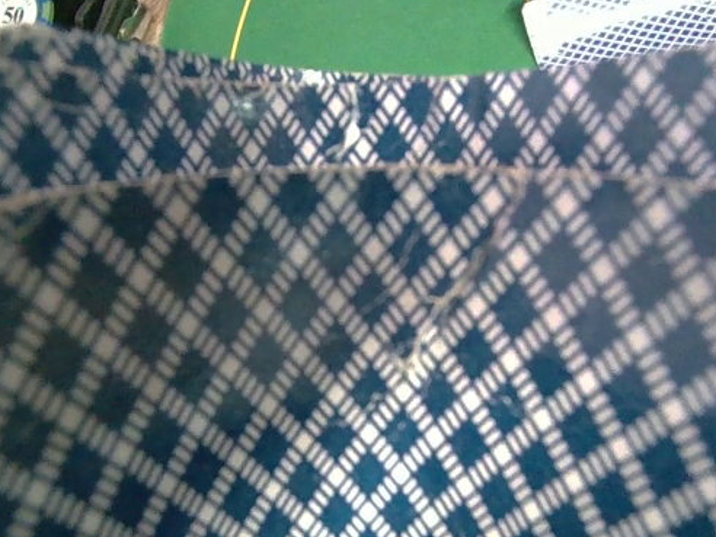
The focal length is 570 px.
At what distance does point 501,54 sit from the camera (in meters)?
0.251

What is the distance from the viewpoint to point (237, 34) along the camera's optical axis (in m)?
0.265

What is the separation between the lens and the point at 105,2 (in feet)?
0.790

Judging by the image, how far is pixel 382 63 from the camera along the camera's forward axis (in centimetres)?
25.8

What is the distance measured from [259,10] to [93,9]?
0.239 ft

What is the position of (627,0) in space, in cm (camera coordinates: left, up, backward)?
(-11.3, 11.2, -23.7)

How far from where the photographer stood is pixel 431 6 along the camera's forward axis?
25.4 cm

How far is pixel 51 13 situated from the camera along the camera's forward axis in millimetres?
254

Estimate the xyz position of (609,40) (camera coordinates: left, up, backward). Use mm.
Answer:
(-107, 97, -241)

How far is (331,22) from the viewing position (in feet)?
0.851

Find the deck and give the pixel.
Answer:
(339, 338)

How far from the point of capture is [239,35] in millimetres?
265
